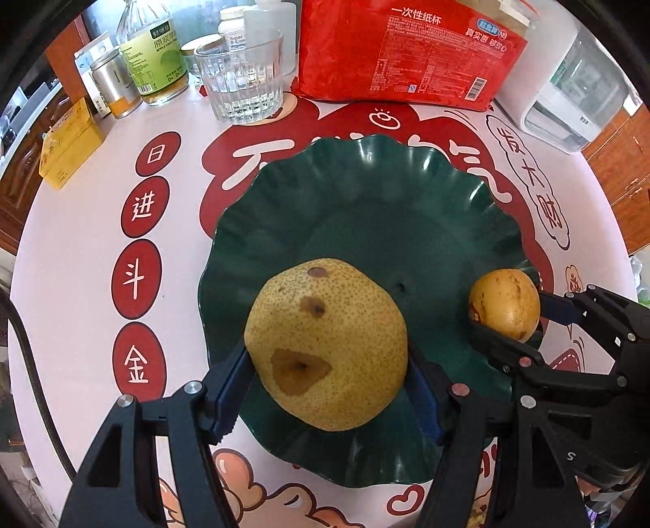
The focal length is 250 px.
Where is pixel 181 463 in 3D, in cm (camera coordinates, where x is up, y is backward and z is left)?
(-4.6, -4.1, 3.5)

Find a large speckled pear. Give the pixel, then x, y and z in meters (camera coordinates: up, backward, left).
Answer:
(327, 345), at (-0.023, -0.079, -0.001)

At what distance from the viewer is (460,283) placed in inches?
6.30

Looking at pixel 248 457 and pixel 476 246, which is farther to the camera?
pixel 476 246

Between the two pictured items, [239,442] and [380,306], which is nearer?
[380,306]

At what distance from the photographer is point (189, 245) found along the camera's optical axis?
0.538 feet

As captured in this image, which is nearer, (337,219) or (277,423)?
(277,423)

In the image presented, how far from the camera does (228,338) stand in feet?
0.41

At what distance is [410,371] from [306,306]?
5.2 centimetres

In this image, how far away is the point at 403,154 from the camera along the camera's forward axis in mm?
169

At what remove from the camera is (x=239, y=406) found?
0.08 meters

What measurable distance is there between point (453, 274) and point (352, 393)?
0.407ft

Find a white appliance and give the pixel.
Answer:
(569,94)

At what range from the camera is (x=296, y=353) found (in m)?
0.08

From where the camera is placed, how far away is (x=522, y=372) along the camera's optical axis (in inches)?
3.04

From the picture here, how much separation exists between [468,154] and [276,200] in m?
0.22

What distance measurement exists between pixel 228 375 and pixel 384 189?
0.510 feet

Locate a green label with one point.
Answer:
(152, 53)

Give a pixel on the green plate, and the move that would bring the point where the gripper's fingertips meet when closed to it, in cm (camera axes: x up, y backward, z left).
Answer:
[365,219], offset (7.3, -3.7, -2.9)

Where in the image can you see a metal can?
(113, 87)

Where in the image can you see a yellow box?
[68,148]

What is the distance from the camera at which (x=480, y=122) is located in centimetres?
24.4

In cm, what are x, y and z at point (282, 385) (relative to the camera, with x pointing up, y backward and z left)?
(-4.1, -8.5, 1.5)
